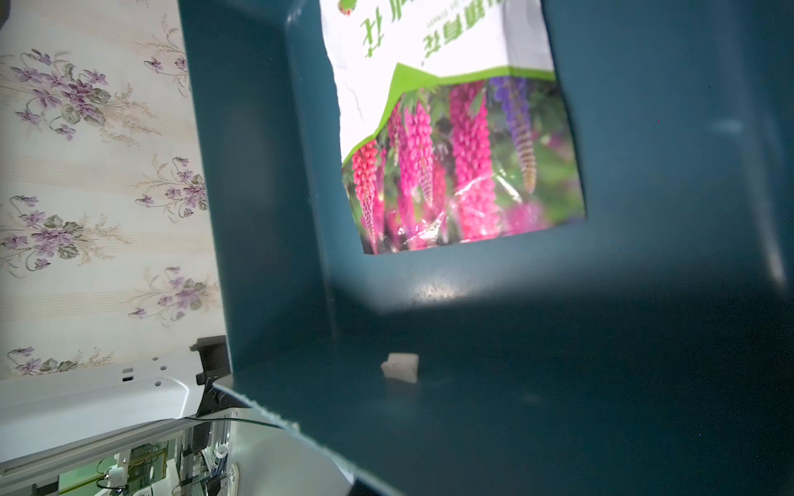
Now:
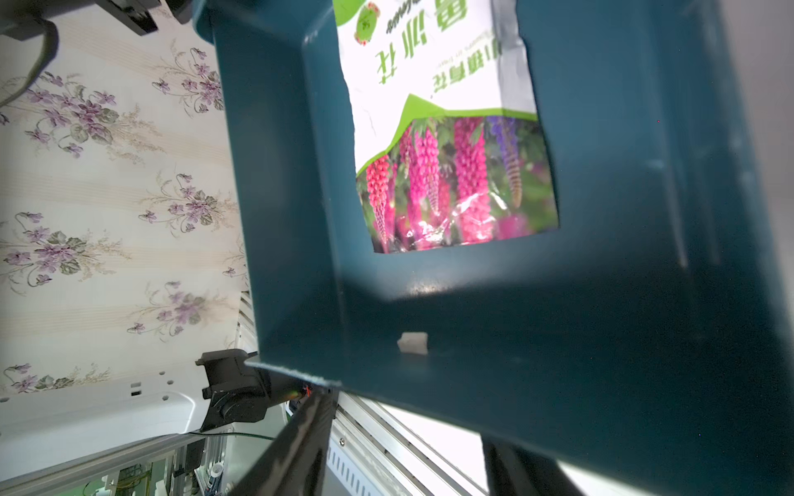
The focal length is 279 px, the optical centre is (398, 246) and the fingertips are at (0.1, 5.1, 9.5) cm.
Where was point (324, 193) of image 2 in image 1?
[311, 189]
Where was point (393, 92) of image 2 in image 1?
[380, 64]
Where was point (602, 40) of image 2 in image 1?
out of view
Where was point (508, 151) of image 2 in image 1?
[517, 121]
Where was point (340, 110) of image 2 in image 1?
[326, 94]
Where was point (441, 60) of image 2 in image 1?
[433, 16]
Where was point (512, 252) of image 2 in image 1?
[525, 252]
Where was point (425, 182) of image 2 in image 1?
[417, 168]
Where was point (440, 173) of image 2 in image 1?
[434, 156]
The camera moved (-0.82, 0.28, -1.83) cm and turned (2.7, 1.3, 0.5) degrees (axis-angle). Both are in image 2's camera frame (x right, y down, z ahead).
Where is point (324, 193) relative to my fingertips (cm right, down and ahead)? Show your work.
Same point in image 1: (311, 189)
Lens distortion: small
Without the rotation = (311, 189) rotated by (-2.7, -1.3, -0.5) degrees = (304, 203)
Parallax in x = 304 - 324 = -20 px
Pixels from centre = 304 - 398 = -94 px
Depth = (focal length · move right - pixels from centre · move ahead) / parallax = (279 · (-0.82) - (-94) · (-1.83)) / (-20) = (-228.78 - 172.02) / (-20) = -400.8 / (-20) = 20.0 cm
Right of the camera ≈ -5.3 cm
Down from the camera ≈ -3.6 cm
From the fingertips = (right, down, depth) - fingertips = (-5.3, -3.6, 20.0) - (0.1, 5.1, 9.5) = (-5.4, -8.7, 10.5) cm
Would closing now pinch that exact spot? no
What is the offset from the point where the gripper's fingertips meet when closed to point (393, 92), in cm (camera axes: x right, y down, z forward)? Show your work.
Same point in image 1: (380, 64)
Lens distortion: small
Without the rotation = (380, 64) rotated by (-2.7, -1.3, -0.5) degrees = (373, 82)
Parallax in x = 373 - 393 = -20 px
Pixels from centre = 373 - 398 = -25 px
Depth = (focal length · move right - pixels from centre · move ahead) / parallax = (279 · (-0.82) - (-25) · (-1.83)) / (-20) = (-228.78 - 45.75) / (-20) = -274.53 / (-20) = 13.7 cm
Right of the camera ≈ -0.2 cm
Down from the camera ≈ -7.1 cm
From the fingertips = (right, down, depth) - fingertips = (-0.2, -7.1, 13.7) - (0.1, 5.1, 9.5) = (-0.3, -12.2, 4.2) cm
Would closing now pinch that exact spot? no
